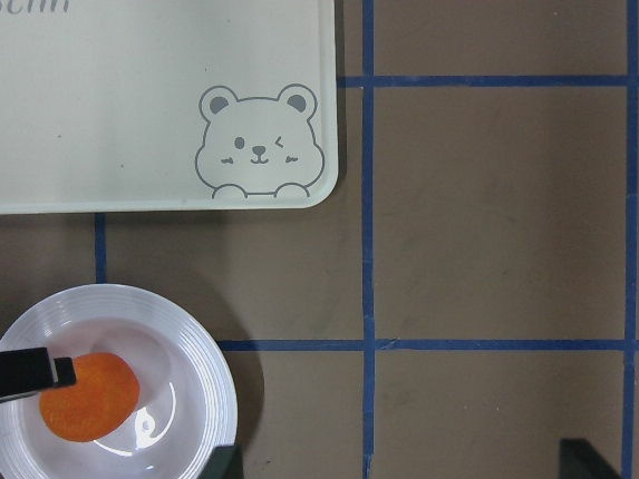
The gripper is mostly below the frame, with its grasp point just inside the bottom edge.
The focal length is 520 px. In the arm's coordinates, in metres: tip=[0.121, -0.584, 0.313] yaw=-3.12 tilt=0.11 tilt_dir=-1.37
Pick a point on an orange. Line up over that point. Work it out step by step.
Orange: pixel (85, 411)
Spot straight below the gripper: (381, 336)
Offset right in the picture: about -0.237 m
Offset up in the picture: about -0.048 m
Picture right, in the arm's axes = (cos(yaw), sin(yaw)) = (cos(-3.12), sin(-3.12)) = (-1.000, -0.022)
Picture up, in the arm's axes = (-sin(yaw), cos(yaw)) = (0.022, -1.000)
Move = offset right * picture right + offset up * picture up = -0.237 * (-1.000, -0.022) + (-0.048) * (0.022, -1.000) = (0.236, 0.053) m
Target = tip + move = (0.121, -0.584) + (0.236, 0.053) = (0.357, -0.531) m
Length of the move = sqrt(0.236^2 + 0.053^2) = 0.242 m
Lined up already (within 0.02 m)? 0.242 >= 0.02, so no
